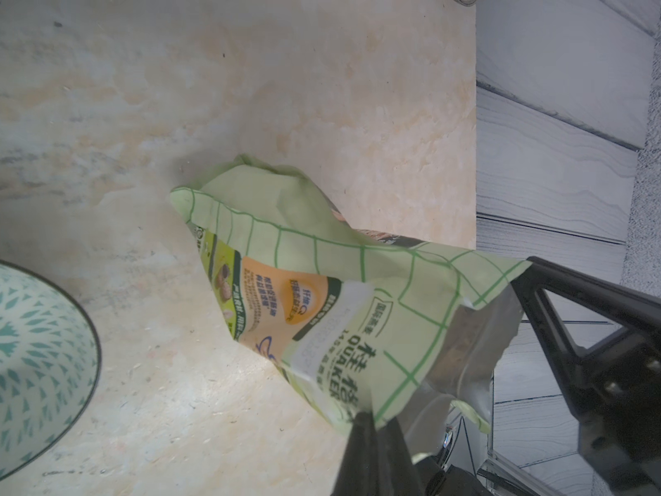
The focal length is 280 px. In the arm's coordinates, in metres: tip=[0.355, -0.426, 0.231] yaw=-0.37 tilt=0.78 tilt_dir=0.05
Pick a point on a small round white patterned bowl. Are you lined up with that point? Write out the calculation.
Small round white patterned bowl: pixel (39, 321)
Spot straight below the gripper: (211, 291)
Offset right in the image ≈ -0.098 m
Offset up in the image ≈ 0.004 m
Image right, in the arm's axes = (cos(yaw), sin(yaw)) = (cos(-0.37), sin(-0.37)) = (0.932, -0.362)
Image up, in the arm's axes = (-sin(yaw), cos(yaw)) = (0.362, 0.932)
Move = offset right × image right + offset up × image up = -0.098 × (0.932, -0.362) + 0.004 × (0.362, 0.932) = (-0.090, 0.039) m
New position = tip + move = (0.355, -0.426) + (-0.090, 0.039) = (0.265, -0.387) m
Length of the move = √((-0.090)² + 0.039²) = 0.098 m
Lined up (within 0.02 m)? 0.098 ≥ 0.02, so no
